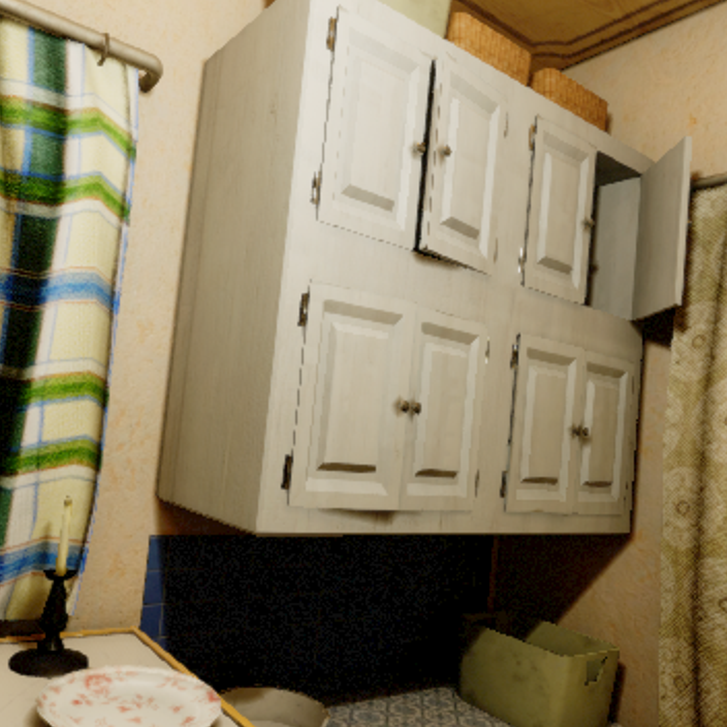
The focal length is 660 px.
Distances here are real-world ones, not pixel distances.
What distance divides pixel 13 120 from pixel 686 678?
2.10 metres

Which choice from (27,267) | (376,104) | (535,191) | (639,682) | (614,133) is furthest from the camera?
(614,133)

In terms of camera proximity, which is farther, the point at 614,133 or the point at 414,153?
the point at 614,133

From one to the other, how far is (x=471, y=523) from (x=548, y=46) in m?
1.68

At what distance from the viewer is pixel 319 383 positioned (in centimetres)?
131

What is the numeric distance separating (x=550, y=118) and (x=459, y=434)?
2.89 feet

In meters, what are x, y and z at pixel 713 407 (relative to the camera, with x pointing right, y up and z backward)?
(0.89, -0.12, -1.87)

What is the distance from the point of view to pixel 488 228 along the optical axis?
164cm

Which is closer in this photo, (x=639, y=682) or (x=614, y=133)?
(x=639, y=682)

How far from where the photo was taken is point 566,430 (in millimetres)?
1840

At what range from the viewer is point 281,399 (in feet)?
4.11

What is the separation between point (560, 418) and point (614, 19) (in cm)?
131

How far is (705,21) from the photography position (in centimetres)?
217

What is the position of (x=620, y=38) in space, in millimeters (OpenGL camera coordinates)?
(810, 1053, -2323)

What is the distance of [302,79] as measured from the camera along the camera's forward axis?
131 cm

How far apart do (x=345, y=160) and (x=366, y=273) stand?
234 mm

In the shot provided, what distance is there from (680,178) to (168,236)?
133cm

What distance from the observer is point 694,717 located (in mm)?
1788

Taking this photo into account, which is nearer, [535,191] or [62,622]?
[62,622]

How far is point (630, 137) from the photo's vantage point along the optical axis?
2.28 meters

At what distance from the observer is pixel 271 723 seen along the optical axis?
160 cm

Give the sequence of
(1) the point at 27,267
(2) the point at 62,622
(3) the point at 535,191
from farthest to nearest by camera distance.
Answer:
(3) the point at 535,191
(1) the point at 27,267
(2) the point at 62,622

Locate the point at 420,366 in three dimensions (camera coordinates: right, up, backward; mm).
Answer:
(114, -8, -1490)
